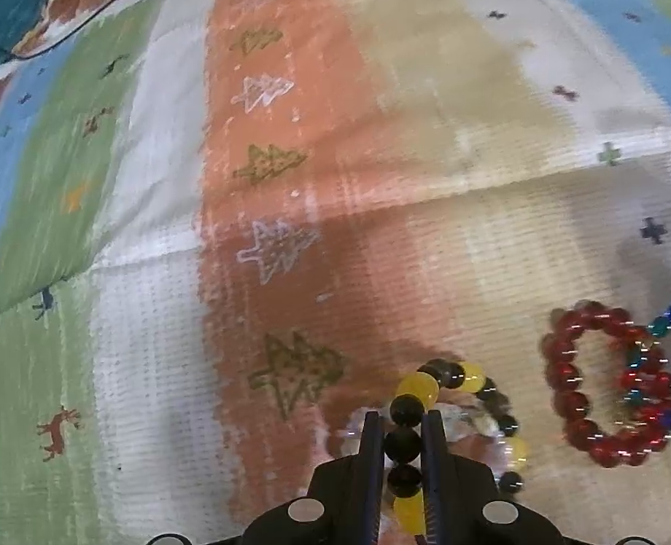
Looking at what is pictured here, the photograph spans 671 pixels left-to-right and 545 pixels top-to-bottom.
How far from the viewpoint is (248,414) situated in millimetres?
180

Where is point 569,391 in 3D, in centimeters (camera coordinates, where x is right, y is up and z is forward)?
(9.7, -4.9, 16.4)

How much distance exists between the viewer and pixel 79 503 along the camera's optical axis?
0.559 feet

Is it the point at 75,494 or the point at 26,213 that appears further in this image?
the point at 26,213

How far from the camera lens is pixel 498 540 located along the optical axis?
2.53 inches

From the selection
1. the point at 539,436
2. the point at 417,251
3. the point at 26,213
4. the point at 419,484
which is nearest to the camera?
the point at 419,484

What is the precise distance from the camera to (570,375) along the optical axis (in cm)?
16.7

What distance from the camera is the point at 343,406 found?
0.578 ft

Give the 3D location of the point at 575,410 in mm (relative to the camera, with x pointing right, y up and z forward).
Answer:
(98, -56, 159)

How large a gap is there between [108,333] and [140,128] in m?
0.16

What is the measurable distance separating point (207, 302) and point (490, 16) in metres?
0.30

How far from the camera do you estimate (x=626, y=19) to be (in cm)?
29.2

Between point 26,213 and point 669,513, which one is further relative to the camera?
point 26,213

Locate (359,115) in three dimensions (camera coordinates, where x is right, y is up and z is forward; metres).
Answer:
(0.013, 0.095, 0.259)

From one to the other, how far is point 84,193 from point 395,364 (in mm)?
236

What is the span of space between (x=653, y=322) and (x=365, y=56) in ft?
0.81

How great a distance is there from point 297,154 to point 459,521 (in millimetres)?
216

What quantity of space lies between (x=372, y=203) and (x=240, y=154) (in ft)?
0.30

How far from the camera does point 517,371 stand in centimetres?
17.2

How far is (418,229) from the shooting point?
0.21 m

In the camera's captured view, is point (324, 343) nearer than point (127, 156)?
Yes

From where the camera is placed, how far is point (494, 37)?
28.4 cm

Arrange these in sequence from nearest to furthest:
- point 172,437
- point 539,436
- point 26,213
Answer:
1. point 539,436
2. point 172,437
3. point 26,213
